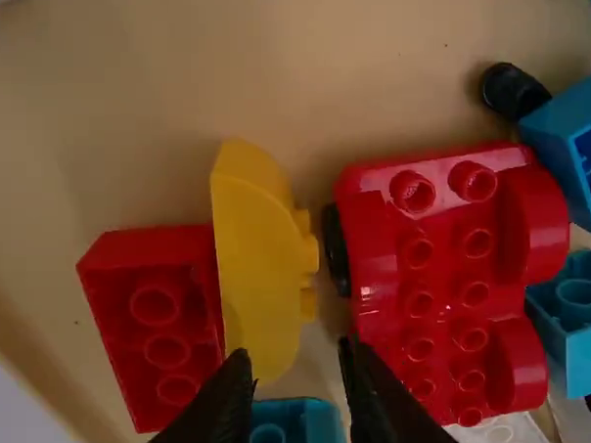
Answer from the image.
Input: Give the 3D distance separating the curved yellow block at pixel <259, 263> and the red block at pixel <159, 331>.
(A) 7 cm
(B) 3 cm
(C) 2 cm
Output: B
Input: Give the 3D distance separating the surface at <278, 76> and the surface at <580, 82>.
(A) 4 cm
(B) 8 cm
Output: B
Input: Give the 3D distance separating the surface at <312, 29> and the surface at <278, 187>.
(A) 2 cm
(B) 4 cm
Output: B
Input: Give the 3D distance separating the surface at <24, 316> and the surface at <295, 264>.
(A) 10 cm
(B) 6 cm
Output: A
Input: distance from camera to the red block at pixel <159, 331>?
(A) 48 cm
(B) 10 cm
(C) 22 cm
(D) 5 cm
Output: B
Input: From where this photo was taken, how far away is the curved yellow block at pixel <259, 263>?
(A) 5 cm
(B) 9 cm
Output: B
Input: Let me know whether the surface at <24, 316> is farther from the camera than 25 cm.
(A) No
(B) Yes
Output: A
